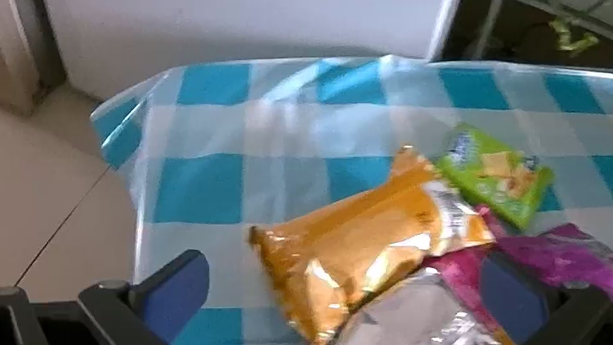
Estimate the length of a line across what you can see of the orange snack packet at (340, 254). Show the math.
Actual size ≈ 10.6 cm
Edge pixels: (277, 296), (448, 185)
Size in the image = √((448 − 277)² + (296 − 185)²) = 204 px
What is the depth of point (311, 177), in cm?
31.6
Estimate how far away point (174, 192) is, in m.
0.29
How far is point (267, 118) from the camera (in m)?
0.35
